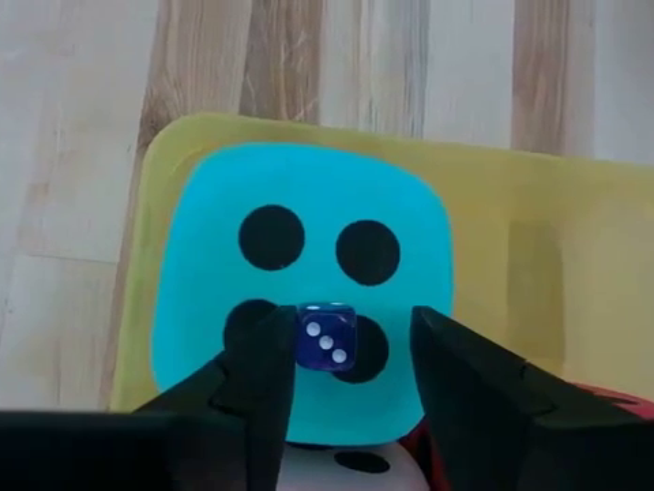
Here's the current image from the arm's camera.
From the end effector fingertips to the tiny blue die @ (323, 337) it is 0.4 inches.
